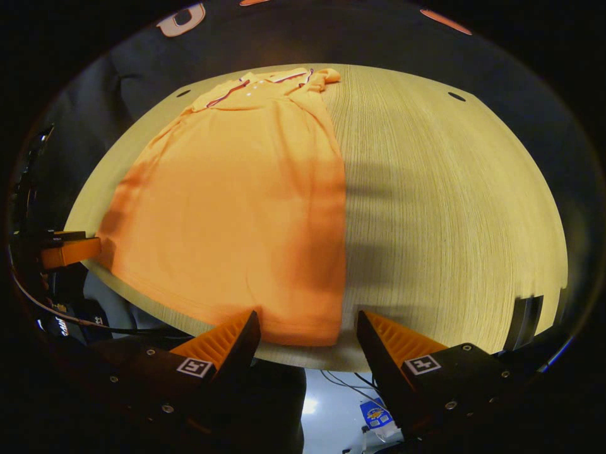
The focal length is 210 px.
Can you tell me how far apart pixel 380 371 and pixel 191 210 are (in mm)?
216

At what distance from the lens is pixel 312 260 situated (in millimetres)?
154

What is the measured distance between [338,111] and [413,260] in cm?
25.4

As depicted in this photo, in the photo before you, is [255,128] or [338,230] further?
[255,128]

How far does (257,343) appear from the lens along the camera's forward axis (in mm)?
124

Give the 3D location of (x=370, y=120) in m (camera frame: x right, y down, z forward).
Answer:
(0.095, -0.171, 0.239)

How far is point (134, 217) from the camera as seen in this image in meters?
0.186

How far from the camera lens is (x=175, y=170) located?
209mm

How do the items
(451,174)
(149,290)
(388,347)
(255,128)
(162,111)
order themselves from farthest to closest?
(162,111), (255,128), (451,174), (149,290), (388,347)

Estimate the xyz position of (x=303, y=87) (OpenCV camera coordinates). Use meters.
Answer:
(0.000, -0.261, 0.262)

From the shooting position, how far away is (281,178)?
18.9 centimetres

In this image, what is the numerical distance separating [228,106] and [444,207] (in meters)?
0.350

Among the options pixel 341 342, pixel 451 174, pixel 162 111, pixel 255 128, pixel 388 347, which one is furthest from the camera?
pixel 162 111

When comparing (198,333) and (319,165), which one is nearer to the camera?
(198,333)

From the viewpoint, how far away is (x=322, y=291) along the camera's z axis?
143mm

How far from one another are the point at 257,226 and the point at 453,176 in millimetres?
225

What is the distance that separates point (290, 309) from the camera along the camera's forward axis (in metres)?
0.139

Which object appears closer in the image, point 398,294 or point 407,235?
point 398,294

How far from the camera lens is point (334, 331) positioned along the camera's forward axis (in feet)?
0.427

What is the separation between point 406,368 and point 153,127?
59.5 cm

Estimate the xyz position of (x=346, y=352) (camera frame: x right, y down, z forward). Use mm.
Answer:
(34, 108, 125)

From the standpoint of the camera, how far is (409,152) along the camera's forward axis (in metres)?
0.202

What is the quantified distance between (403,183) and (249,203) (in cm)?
15.2
